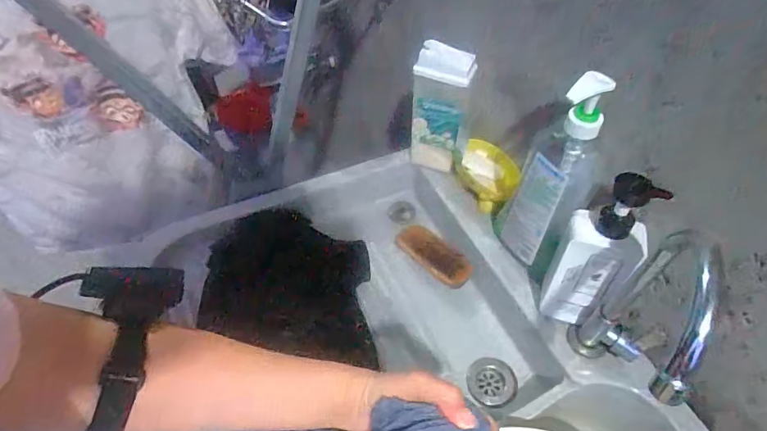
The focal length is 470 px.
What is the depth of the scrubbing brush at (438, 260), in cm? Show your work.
Edges: (401, 230), (467, 280)
True size across the view ≈ 13.1 cm
Size in the image = √((467 - 401)² + (280 - 230)²) = 83 px
Distance from the camera = focal length · true size / size in the image = 470 · 13.1 / 83 = 74.2 cm
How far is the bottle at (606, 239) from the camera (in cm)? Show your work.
Edges: (636, 173), (570, 323)
True size across the view ≈ 18.9 cm
Size in the image = √((636 - 570)² + (323 - 173)²) = 164 px
Distance from the camera = focal length · true size / size in the image = 470 · 18.9 / 164 = 54.2 cm
